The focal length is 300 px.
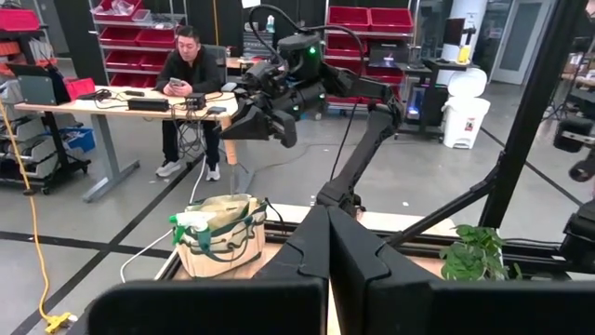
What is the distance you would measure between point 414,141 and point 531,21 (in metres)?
3.359

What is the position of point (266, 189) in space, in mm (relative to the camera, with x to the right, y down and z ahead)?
(-308, 176, 2765)

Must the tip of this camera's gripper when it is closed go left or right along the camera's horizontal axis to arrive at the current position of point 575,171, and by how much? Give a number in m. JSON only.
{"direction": "right", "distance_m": 0.415}

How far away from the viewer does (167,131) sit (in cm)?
269.9

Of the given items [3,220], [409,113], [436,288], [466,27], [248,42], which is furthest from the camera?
[248,42]

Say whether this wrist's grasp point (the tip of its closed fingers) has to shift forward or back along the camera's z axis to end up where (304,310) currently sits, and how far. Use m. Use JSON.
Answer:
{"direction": "back", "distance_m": 0.074}

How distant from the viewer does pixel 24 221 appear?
2.186 metres

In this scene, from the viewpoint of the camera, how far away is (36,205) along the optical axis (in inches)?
93.26

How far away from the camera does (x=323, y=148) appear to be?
3704mm

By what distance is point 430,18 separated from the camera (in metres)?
4.313

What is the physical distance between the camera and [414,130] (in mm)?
4122

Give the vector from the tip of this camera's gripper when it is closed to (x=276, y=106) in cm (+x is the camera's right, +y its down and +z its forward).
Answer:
(-5.0, -12.7, 40.1)

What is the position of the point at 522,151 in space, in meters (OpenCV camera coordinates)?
(0.464, -0.040, 0.622)

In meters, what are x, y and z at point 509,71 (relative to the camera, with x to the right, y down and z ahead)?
(3.752, -1.776, 5.342)

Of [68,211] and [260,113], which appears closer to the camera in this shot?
[260,113]

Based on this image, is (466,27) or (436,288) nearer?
(436,288)

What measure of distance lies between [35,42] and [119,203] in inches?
53.61

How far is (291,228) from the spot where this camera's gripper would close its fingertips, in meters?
0.743

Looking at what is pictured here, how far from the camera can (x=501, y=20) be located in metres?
4.980

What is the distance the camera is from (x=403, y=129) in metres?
4.147

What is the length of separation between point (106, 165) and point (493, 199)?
2.925 m

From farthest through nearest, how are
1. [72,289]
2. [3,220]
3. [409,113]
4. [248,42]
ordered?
[248,42], [409,113], [3,220], [72,289]

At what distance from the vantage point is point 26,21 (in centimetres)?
215.1

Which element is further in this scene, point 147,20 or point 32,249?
point 147,20

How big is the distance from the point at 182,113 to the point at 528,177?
343.9 cm

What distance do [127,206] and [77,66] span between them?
376.5cm

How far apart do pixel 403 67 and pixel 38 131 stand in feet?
12.791
